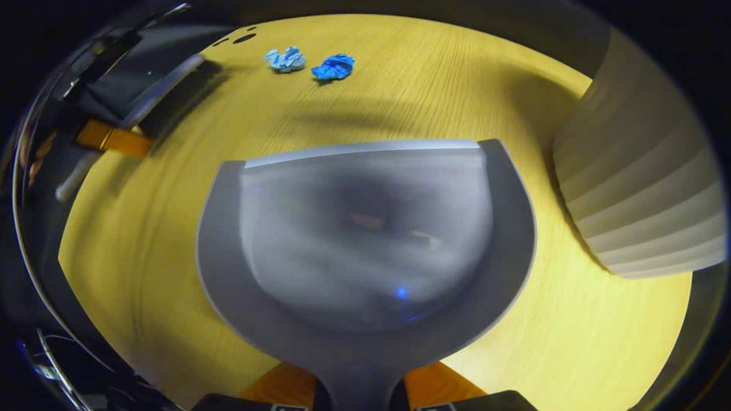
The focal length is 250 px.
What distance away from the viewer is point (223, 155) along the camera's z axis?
0.209m

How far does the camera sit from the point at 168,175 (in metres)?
0.208

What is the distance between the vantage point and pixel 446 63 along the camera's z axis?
24.3 cm

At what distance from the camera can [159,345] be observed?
13.6 cm

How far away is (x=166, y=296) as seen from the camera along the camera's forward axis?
155mm

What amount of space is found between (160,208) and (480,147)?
0.301 metres

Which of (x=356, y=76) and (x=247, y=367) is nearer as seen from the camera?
(x=247, y=367)

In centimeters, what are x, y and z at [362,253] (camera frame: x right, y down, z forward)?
(-0.2, 3.4, 15.4)

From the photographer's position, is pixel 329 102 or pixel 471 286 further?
pixel 329 102

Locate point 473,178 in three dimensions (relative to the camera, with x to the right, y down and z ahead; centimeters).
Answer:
(7.6, -2.4, 16.4)

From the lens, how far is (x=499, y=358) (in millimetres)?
118

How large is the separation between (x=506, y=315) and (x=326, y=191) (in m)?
0.157

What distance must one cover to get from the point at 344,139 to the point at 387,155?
0.170 ft

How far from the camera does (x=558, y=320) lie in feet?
0.403

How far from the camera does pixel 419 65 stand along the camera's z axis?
242 mm

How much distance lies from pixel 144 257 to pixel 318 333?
0.675ft

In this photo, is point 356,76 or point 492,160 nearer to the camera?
point 492,160

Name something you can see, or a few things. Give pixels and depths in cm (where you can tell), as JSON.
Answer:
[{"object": "ribbed white garbage bin", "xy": [639, 185]}, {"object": "dustpan", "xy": [364, 254], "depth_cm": 15.3}]
